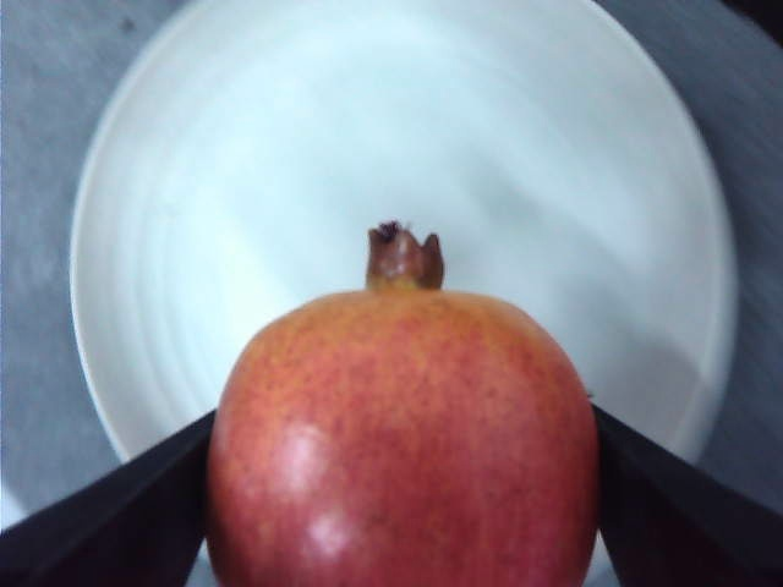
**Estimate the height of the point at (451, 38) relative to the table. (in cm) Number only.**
0.0

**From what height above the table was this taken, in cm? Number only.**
19.0

